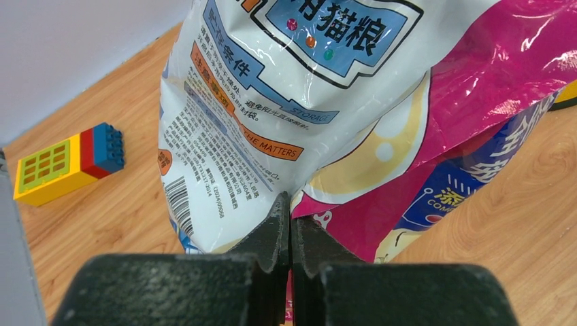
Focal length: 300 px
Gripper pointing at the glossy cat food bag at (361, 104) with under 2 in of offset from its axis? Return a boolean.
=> false
